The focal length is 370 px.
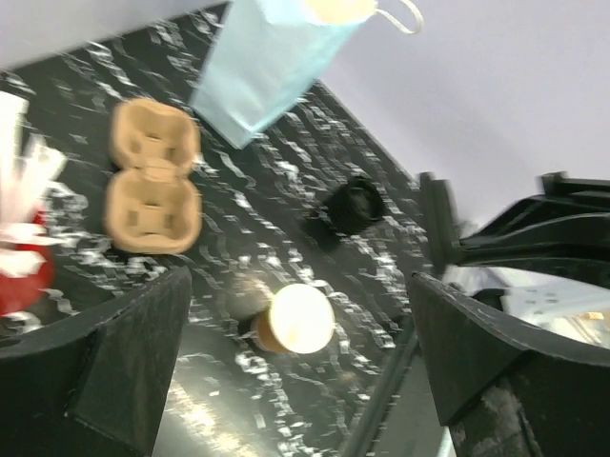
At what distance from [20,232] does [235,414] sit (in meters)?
0.33

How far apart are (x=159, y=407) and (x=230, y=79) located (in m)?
0.52

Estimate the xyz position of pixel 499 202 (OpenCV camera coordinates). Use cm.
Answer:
(44.7, -6.9, 85.4)

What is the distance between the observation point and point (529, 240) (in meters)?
0.27

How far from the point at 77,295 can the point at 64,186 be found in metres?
0.15

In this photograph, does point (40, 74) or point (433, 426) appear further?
point (433, 426)

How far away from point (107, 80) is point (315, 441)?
2.033ft

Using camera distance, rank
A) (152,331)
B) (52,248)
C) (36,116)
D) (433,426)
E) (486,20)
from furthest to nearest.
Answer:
(486,20) → (433,426) → (36,116) → (52,248) → (152,331)

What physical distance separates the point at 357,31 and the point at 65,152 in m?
0.61

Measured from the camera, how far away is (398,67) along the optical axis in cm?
78.6

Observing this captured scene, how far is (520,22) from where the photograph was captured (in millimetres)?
637

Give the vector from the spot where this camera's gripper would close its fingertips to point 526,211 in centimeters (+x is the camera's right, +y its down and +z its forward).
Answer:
(18.4, -3.6, 15.5)

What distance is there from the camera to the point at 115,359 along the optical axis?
0.293ft

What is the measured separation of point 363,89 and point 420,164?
0.22m

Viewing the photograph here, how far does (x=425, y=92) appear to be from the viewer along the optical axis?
0.79 m

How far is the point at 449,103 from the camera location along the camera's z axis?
2.552ft

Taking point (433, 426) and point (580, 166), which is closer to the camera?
point (433, 426)

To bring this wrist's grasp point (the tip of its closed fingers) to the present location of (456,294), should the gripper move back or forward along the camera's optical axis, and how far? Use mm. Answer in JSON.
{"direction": "back", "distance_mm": 33}

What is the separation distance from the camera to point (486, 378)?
0.290ft

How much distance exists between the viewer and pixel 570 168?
735mm

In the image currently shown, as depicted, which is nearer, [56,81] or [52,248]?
[52,248]

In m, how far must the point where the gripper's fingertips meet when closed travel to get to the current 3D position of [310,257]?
0.48

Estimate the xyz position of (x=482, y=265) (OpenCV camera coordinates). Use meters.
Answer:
(0.145, 0.027, 0.303)

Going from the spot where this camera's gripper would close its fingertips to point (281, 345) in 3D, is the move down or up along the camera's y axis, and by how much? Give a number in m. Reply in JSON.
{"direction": "down", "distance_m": 0.119}

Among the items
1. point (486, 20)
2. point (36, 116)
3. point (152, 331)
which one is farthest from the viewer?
point (486, 20)

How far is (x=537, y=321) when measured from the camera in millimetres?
557

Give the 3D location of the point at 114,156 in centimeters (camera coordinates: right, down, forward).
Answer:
(-25.0, -9.8, 48.1)
